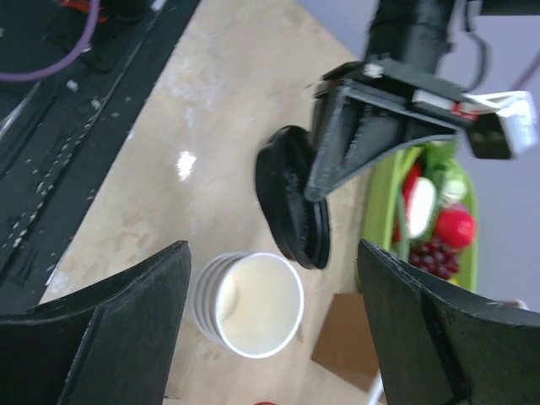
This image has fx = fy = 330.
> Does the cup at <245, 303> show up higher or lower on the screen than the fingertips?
lower
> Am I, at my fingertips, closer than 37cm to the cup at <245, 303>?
yes
